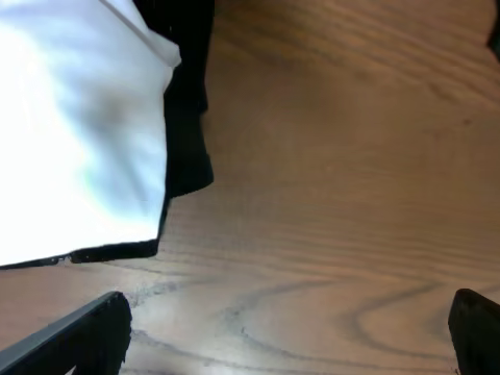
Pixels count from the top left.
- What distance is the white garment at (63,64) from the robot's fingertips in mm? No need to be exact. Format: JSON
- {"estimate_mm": 141}
